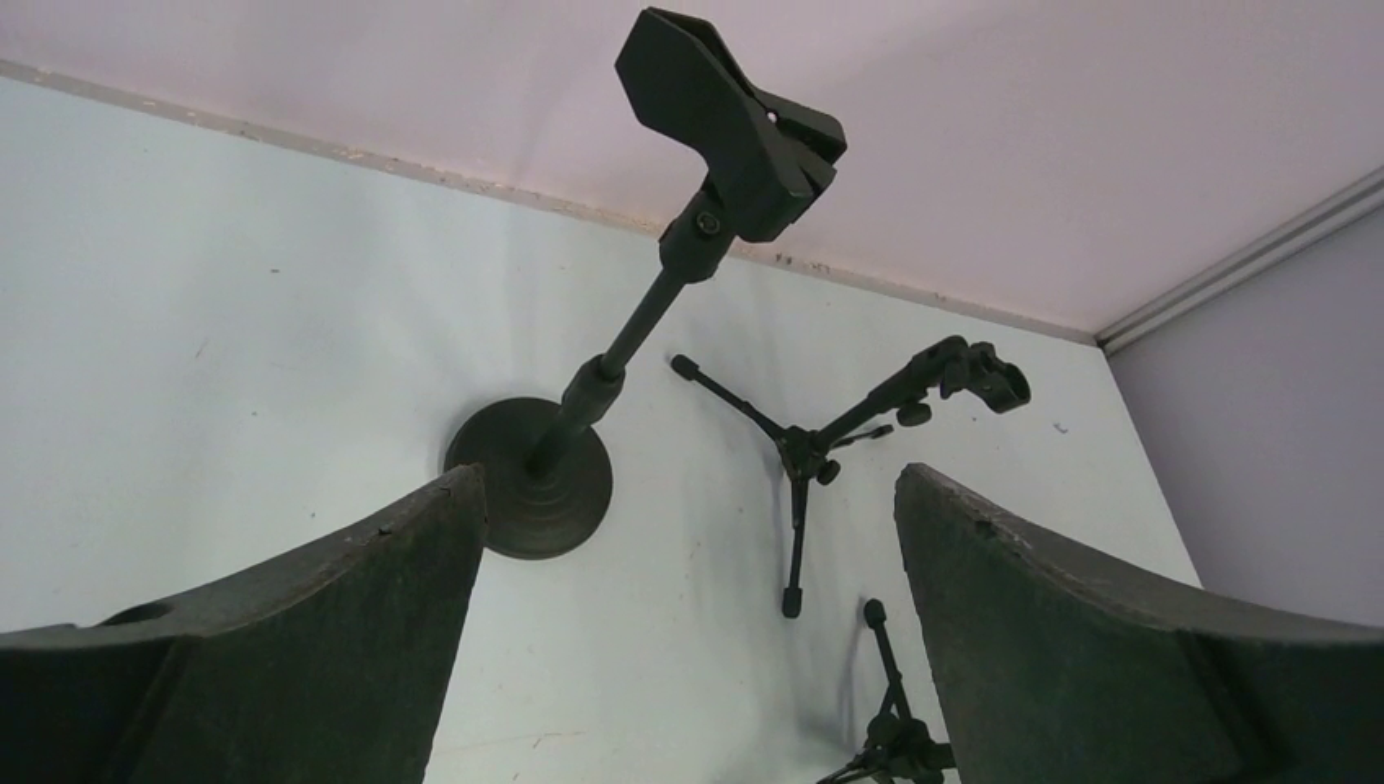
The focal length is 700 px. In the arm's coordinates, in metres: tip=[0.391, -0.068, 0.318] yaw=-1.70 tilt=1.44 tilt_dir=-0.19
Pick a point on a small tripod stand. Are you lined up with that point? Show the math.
Small tripod stand: pixel (958, 366)
Where the gripper would land if lowered vertically: (453, 697)
Gap right in the picture ≈ 0.234 m
Gap up in the picture ≈ 0.172 m
Picture right, in the arm's axes = (cos(yaw), sin(yaw)) = (cos(-1.70), sin(-1.70)) = (-0.129, -0.992)
Picture up, in the arm's axes = (-sin(yaw), cos(yaw)) = (0.992, -0.129)
Move = gap right * picture right + gap up * picture up = 0.234 * (-0.129, -0.992) + 0.172 * (0.992, -0.129) = (0.140, -0.254) m
New position = tip + move = (0.391, -0.068) + (0.140, -0.254) = (0.531, -0.322) m
Length of the move = sqrt(0.140^2 + (-0.254)^2) = 0.290 m
Lined up (within 0.02 m)? 0.290 >= 0.02, so no
